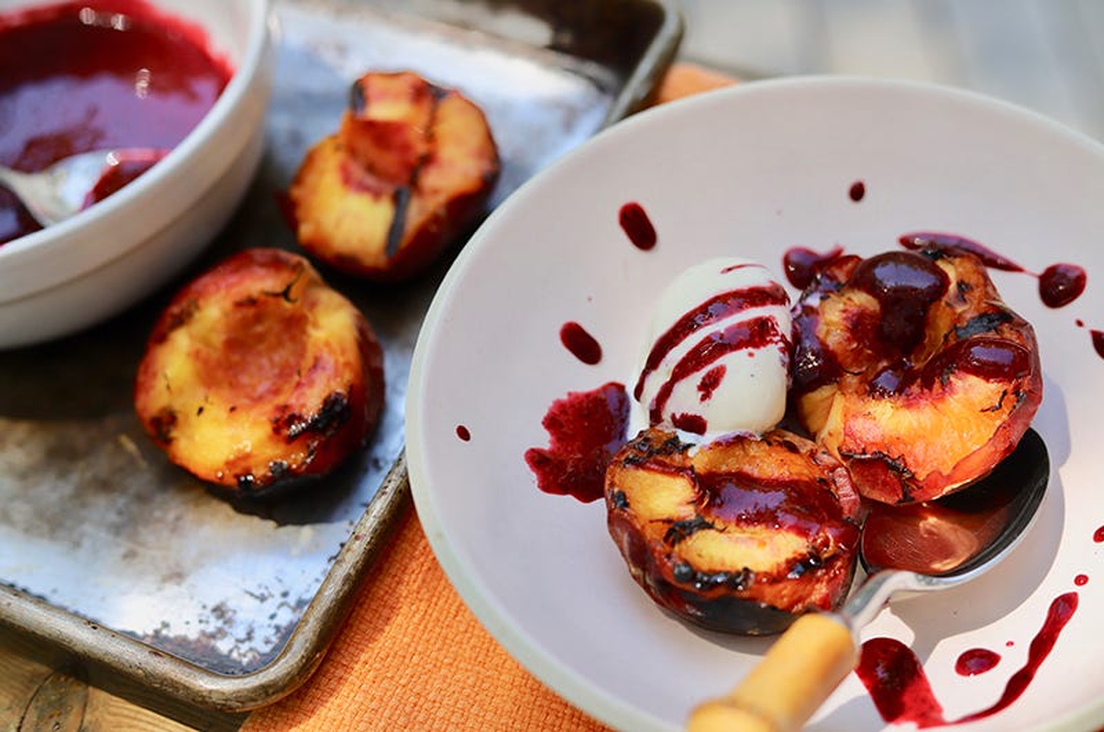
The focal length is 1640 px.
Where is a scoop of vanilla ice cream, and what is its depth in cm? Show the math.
Location: (718, 351)
Edge pixels: (692, 434), (747, 260)
Size in the image = sqrt((747 - 692)^2 + (434 - 260)^2) = 182 px
Actual size: about 4.8 cm
Depth = focal length * actual size / size in the image = 1640 * 4.8 / 182 = 43.3 cm
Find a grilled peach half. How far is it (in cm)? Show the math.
Location: (912, 372)
Edge pixels: (835, 261), (984, 474)
Size in the image = sqrt((984 - 835)^2 + (474 - 261)^2) = 260 px
Actual size: about 6.7 cm
Depth = focal length * actual size / size in the image = 1640 * 6.7 / 260 = 42.3 cm
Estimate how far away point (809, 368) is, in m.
0.438
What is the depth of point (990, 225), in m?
0.467
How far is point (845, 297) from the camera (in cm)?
44.1
